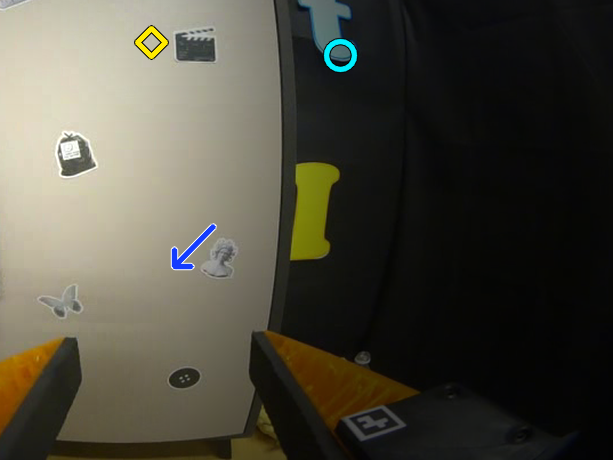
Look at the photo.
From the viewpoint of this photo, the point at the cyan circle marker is 106.3cm away.
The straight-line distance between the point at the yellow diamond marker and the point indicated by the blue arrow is 26.1cm.
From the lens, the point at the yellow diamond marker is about 29.6cm away.
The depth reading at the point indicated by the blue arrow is 36.1cm.
